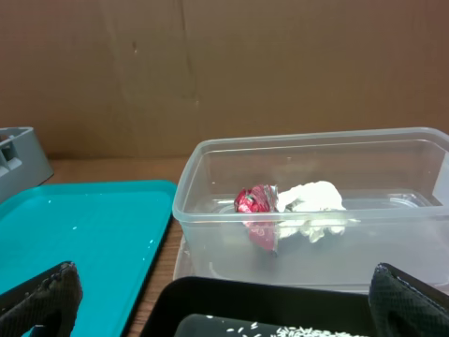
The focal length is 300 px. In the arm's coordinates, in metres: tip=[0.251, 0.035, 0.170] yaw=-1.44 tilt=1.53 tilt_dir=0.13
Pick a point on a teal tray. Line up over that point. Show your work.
Teal tray: pixel (94, 225)
Spot straight below the gripper: below the picture
Error right in the picture ≈ -0.211 m
Error up in the picture ≈ 0.289 m
Picture right, in the arm's axes = (cos(yaw), sin(yaw)) = (cos(-1.44), sin(-1.44)) = (0.130, -0.991)
Picture up, in the arm's axes = (-sin(yaw), cos(yaw)) = (0.991, 0.130)
Move = error right * picture right + error up * picture up = -0.211 * (0.130, -0.991) + 0.289 * (0.991, 0.130) = (0.259, 0.247) m
Target = tip + move = (0.251, 0.035) + (0.259, 0.247) = (0.510, 0.282) m
Distance to move = sqrt(0.259^2 + 0.247^2) = 0.358 m
Already lined up (within 0.02 m)? 0.358 >= 0.02, so no
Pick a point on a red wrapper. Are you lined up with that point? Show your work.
Red wrapper: pixel (256, 199)
Spot straight below the gripper: below the picture
Error right in the picture ≈ 0.028 m
Error up in the picture ≈ 0.265 m
Picture right, in the arm's axes = (cos(yaw), sin(yaw)) = (cos(-1.44), sin(-1.44)) = (0.130, -0.991)
Picture up, in the arm's axes = (-sin(yaw), cos(yaw)) = (0.991, 0.130)
Move = error right * picture right + error up * picture up = 0.028 * (0.130, -0.991) + 0.265 * (0.991, 0.130) = (0.266, 0.007) m
Target = tip + move = (0.251, 0.035) + (0.266, 0.007) = (0.517, 0.042) m
Distance to move = sqrt(0.266^2 + 0.007^2) = 0.266 m
Lined up (within 0.02 m)? 0.266 >= 0.02, so no
